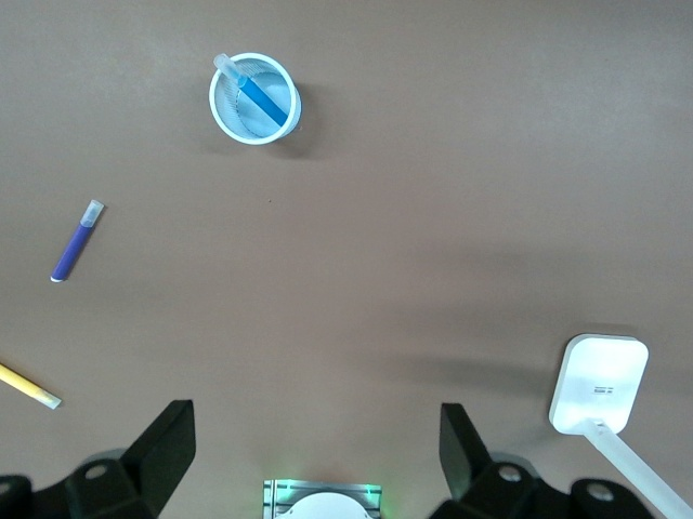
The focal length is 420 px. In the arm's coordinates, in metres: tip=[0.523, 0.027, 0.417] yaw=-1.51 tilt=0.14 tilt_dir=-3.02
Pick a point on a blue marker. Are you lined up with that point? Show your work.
Blue marker: pixel (261, 98)
Where the gripper would land: (335, 228)
Offset right in the picture ≈ -0.077 m
Offset up in the picture ≈ 0.157 m
Picture right, in the arm's axes = (cos(yaw), sin(yaw)) = (cos(-1.51), sin(-1.51)) = (0.061, -0.998)
Picture up, in the arm's axes = (-sin(yaw), cos(yaw)) = (0.998, 0.061)
Move = offset right · picture right + offset up · picture up = -0.077 · (0.061, -0.998) + 0.157 · (0.998, 0.061) = (0.152, 0.086) m
Goal = tip + move = (0.523, 0.027) + (0.152, 0.086) = (0.675, 0.113) m
Length of the move = √(0.152² + 0.086²) = 0.175 m
Lined up (within 0.02 m)? 0.175 ≥ 0.02, so no
